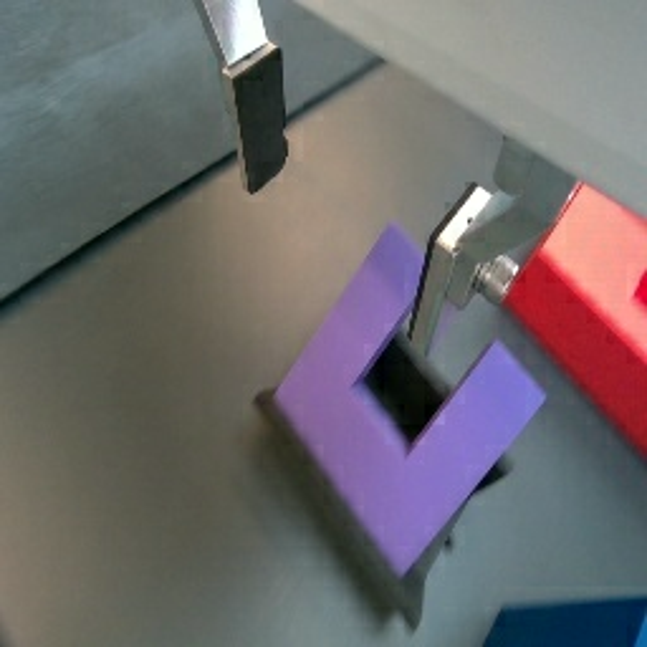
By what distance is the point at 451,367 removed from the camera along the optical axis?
0.963 feet

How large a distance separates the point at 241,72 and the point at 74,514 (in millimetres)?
194

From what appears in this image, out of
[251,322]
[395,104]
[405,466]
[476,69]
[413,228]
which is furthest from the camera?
[395,104]

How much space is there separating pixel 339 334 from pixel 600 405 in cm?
22.3

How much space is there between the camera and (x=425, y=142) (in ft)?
1.271

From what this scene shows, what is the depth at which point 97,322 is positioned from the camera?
0.258m

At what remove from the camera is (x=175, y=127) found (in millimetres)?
298

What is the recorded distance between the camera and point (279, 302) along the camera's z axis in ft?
0.947

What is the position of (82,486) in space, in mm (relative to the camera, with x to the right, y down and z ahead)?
(-132, 69, 220)

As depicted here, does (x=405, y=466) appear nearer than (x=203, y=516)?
Yes

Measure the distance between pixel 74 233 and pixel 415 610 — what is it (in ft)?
0.888

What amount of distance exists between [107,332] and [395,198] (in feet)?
0.799

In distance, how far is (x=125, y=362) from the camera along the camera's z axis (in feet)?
0.823

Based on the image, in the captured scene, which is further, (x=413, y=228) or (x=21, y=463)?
(x=413, y=228)

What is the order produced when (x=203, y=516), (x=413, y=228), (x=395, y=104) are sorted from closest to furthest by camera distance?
(x=203, y=516), (x=413, y=228), (x=395, y=104)

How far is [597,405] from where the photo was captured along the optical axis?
0.299 meters

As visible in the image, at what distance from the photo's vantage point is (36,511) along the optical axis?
0.693 feet

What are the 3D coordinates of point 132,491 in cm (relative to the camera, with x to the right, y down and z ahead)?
(-10.5, 7.2, 22.3)

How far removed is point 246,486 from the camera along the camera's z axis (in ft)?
0.774

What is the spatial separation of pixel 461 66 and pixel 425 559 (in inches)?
8.63

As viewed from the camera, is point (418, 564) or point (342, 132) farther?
point (342, 132)

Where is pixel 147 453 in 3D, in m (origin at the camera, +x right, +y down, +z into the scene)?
(-0.100, 0.058, 0.233)

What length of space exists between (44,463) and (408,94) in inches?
15.55
